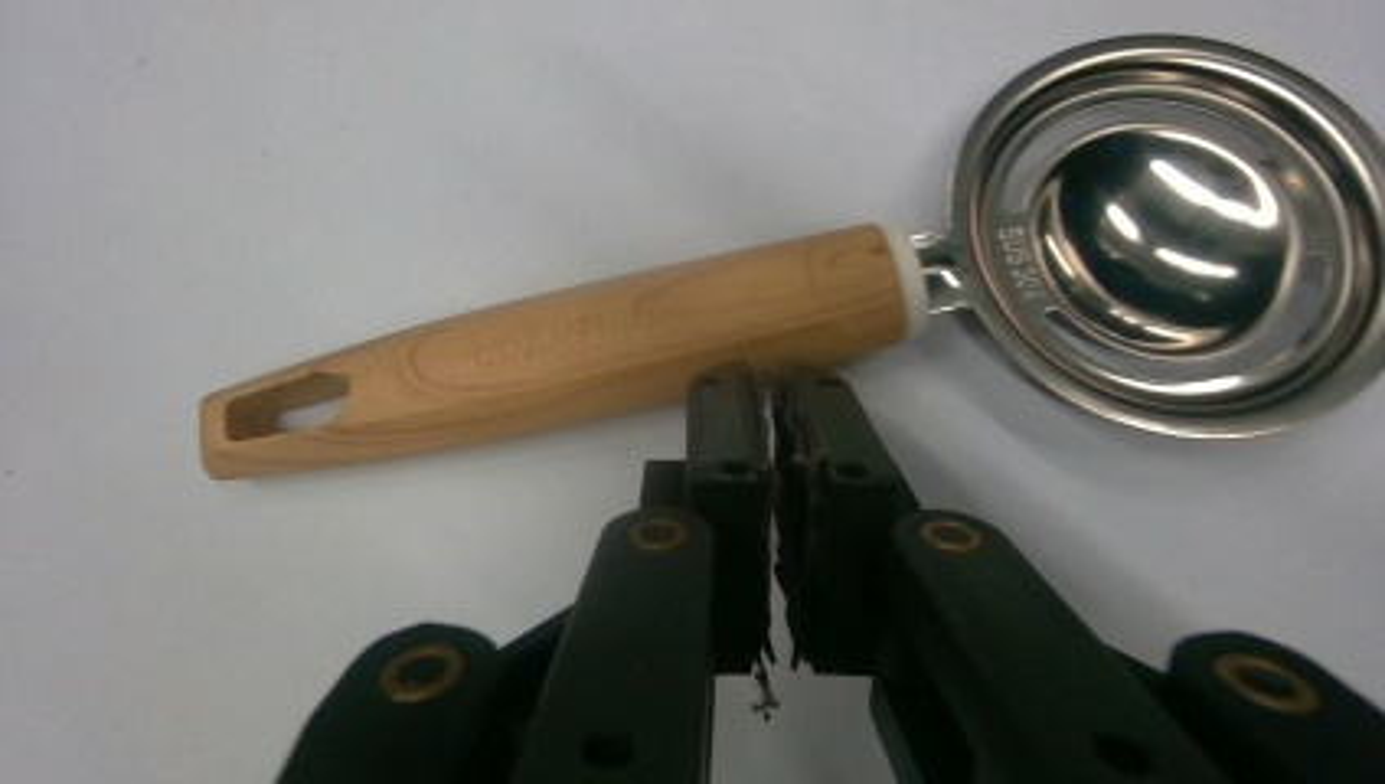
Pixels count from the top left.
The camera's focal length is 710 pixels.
How wide do my fingers need to spread to hold the wooden handle?
=> 21 mm
At what distance from the camera does the slotted steel spoon appear?
=> 122 mm
how far between the slotted steel spoon at column 1167, row 230 and the wooden handle at column 573, row 341
=> 104 mm
Give me the longest visible dimension of the wooden handle.
=> 119 mm
